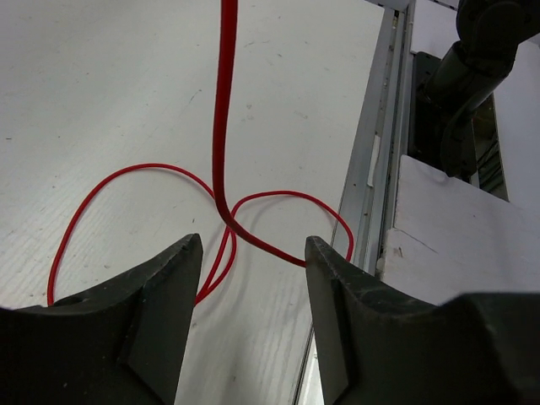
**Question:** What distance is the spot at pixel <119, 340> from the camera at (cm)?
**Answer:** 7.1 cm

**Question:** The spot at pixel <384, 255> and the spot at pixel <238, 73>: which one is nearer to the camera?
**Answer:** the spot at pixel <384, 255>

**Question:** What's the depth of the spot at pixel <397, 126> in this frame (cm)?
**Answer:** 35.6 cm

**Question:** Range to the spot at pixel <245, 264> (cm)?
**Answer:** 22.7 cm

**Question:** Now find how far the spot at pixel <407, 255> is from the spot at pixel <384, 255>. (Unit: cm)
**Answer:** 2.0 cm

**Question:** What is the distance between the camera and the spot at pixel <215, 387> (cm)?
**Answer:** 18.3 cm

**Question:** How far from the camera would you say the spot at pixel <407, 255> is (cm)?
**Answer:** 25.7 cm

